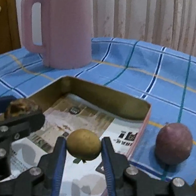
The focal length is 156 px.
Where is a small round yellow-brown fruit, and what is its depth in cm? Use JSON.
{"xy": [83, 144], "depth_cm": 10.8}
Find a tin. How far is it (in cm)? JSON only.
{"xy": [107, 91], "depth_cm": 22.6}
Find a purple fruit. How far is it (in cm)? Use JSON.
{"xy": [173, 145], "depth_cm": 14.2}
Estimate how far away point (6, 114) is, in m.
0.147
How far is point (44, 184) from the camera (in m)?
0.072
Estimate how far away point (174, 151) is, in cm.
14.1
